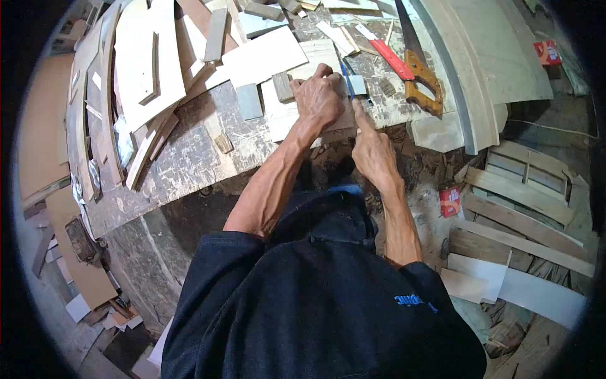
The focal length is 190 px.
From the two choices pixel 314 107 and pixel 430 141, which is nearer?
pixel 314 107

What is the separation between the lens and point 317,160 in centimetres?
126.7

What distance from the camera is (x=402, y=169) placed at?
1.33 metres

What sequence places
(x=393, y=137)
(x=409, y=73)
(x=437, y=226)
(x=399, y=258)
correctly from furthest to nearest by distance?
(x=437, y=226)
(x=393, y=137)
(x=409, y=73)
(x=399, y=258)

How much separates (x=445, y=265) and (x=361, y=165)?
6.769ft

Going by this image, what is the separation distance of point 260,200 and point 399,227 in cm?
22.6

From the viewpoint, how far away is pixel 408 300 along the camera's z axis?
0.583 ft

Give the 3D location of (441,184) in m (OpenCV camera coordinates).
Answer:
(1.100, -0.034, 1.343)

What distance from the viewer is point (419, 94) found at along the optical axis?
36.5 centimetres

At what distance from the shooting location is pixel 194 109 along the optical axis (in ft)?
1.23

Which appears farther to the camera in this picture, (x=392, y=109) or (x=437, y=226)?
(x=437, y=226)

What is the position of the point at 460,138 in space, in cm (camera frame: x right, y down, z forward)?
(42.5, -14.2, 41.4)

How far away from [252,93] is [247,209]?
0.25 metres

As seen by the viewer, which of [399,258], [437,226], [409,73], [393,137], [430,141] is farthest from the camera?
[437,226]

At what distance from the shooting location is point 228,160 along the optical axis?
0.41m

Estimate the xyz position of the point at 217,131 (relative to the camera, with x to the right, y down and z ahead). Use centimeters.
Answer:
(-21.1, -13.0, 39.3)

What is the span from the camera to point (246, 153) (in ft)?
1.34

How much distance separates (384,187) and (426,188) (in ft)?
4.40

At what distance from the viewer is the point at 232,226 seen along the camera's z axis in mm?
267

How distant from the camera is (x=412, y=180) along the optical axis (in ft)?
4.43

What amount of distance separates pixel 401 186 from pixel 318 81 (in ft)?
0.73

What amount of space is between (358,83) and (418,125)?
0.18 metres

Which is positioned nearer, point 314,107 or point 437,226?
point 314,107
